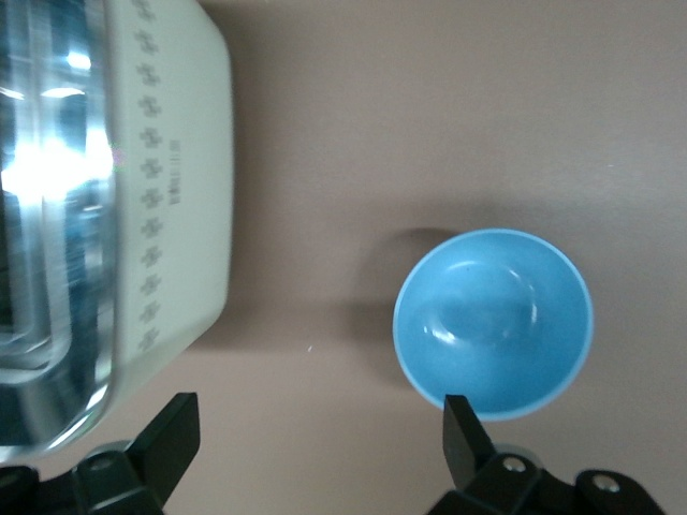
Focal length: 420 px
In three-dimensional space, how far apart are point 607,289 and point 262,46?
=> Around 33.5 cm
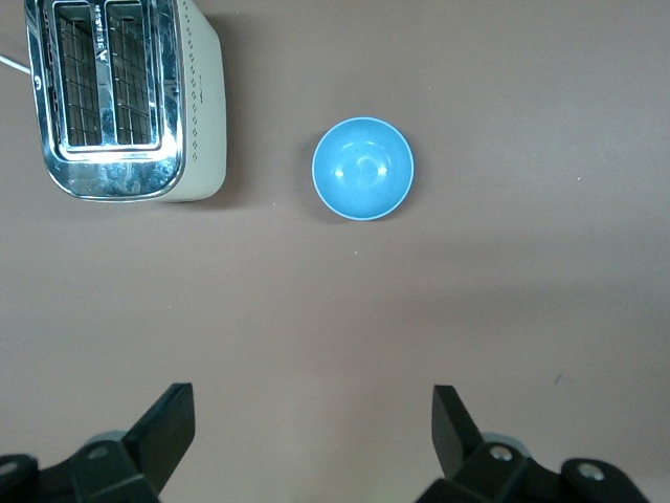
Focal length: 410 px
In three-dimensional space, how far apart are point 391,449 and point 276,376?
=> Around 21.6 cm
